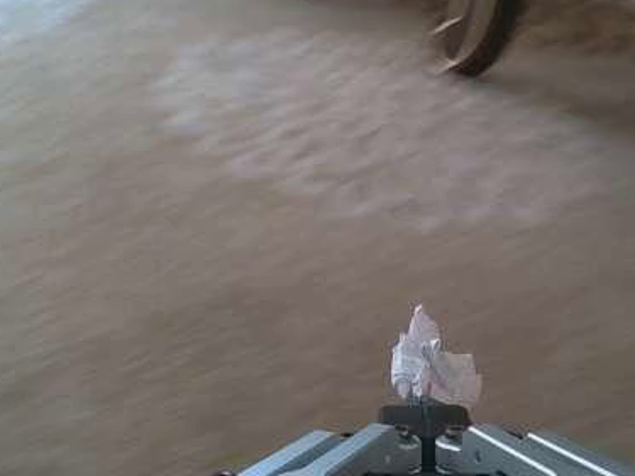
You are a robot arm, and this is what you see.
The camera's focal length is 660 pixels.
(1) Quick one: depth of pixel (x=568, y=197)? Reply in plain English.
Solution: Approximately 553 mm.
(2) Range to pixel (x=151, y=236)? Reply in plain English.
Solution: Looks like 438 mm.
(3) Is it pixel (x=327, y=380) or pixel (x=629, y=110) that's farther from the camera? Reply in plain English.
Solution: Pixel (x=629, y=110) is the more distant one.
